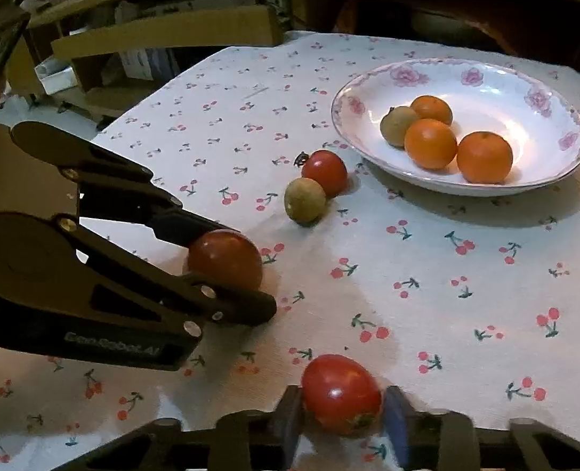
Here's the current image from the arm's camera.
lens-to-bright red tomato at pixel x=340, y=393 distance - 0.123 metres.
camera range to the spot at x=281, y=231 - 0.239 metres.
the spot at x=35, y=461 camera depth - 0.159 metres.
